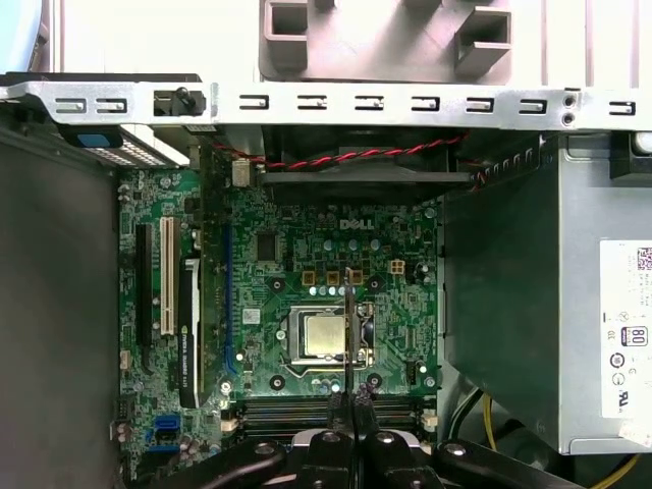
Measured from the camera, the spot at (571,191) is 0.175 m away.
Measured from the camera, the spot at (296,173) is 0.168 m away.
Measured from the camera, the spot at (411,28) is 0.323 m away.
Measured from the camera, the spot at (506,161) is 0.220 m away.
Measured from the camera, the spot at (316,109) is 0.155 m away.
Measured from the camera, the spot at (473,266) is 0.269 m away.
